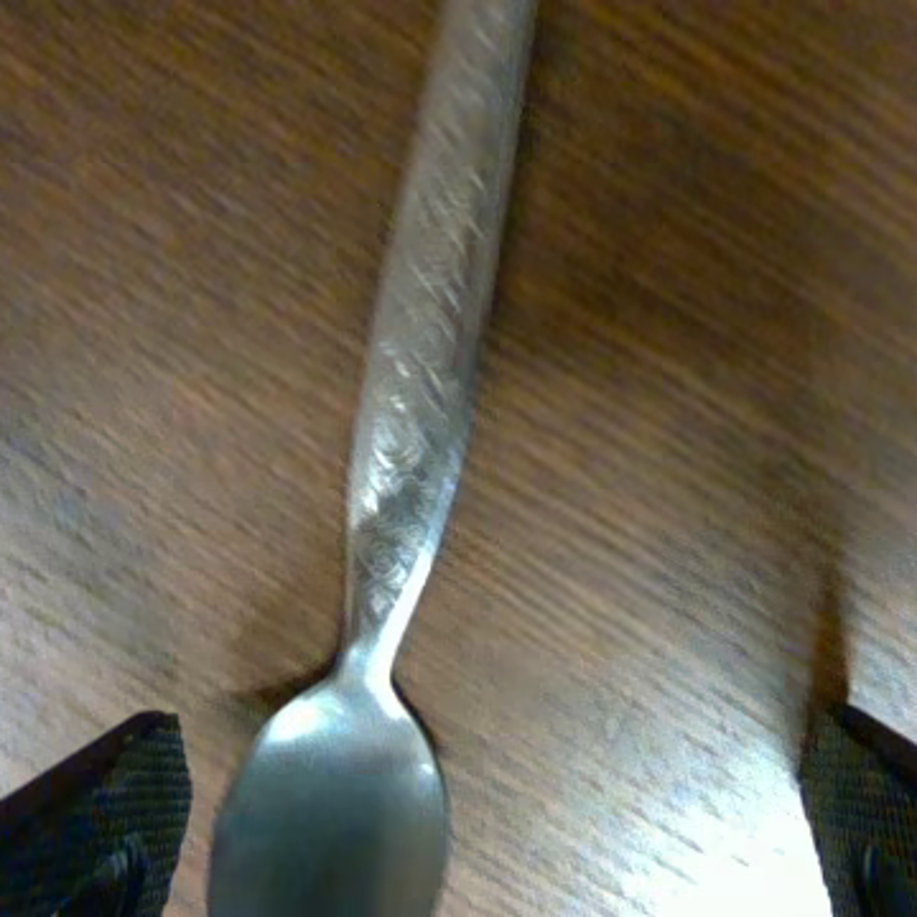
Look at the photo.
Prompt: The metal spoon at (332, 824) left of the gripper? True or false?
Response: True

